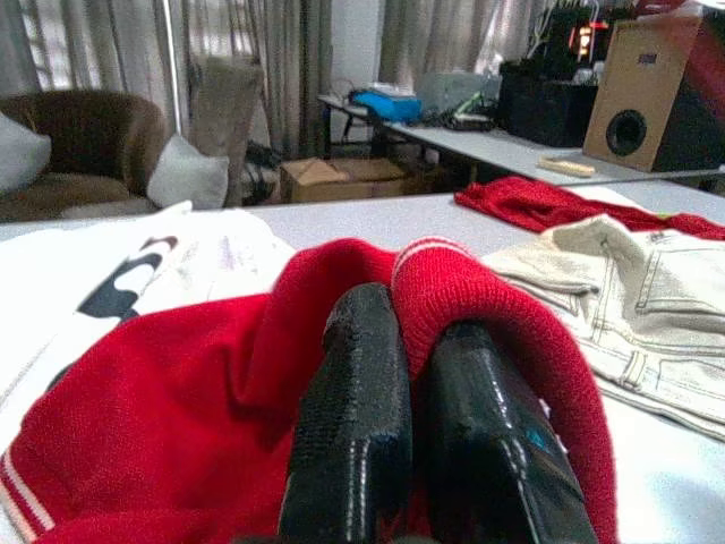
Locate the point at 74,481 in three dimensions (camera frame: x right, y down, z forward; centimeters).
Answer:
(-8.4, 6.0, 13.4)

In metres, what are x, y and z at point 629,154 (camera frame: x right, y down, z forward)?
(0.647, -0.293, 1.113)

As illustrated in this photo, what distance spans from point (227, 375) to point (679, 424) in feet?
1.09

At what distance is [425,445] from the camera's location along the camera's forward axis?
0.211 feet

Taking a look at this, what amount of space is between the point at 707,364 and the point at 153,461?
40.7 centimetres

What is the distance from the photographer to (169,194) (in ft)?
3.97

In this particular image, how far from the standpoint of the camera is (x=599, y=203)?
2.241 feet

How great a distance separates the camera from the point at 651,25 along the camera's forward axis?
100.7 centimetres

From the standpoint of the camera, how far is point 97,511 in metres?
0.13

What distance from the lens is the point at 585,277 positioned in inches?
17.95

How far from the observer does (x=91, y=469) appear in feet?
0.43

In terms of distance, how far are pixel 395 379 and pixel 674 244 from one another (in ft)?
1.68

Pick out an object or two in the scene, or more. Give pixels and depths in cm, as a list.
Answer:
- red knit (476, 282): 7.1 cm

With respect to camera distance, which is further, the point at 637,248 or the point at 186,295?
the point at 637,248

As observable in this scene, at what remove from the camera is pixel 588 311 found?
0.42 metres

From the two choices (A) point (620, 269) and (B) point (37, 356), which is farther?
(A) point (620, 269)

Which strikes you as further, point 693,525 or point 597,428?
point 693,525

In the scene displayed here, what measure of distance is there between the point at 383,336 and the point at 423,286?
12 mm
